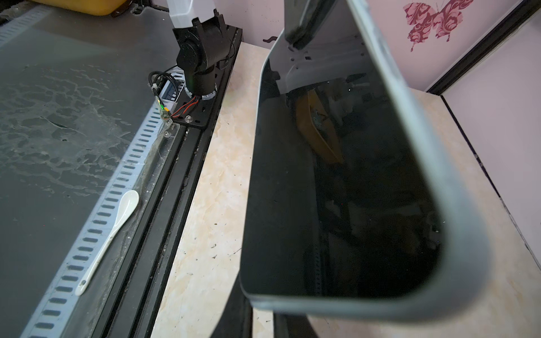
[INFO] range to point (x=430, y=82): 27.3 in
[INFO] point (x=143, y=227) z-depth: 11.1 in
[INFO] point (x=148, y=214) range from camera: 11.5 in
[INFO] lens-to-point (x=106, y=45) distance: 17.9 in
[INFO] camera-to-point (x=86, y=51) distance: 17.1 in
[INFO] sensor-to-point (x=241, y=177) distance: 14.0 in
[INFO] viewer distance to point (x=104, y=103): 14.6 in
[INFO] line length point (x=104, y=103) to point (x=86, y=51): 6.7 in
